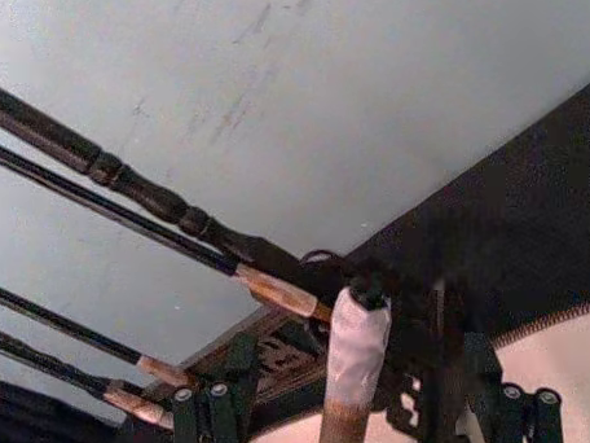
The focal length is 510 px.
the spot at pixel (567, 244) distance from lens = 25 centimetres
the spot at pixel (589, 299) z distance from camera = 22 centimetres
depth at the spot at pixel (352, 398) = 13 centimetres
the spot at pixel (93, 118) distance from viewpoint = 42 centimetres
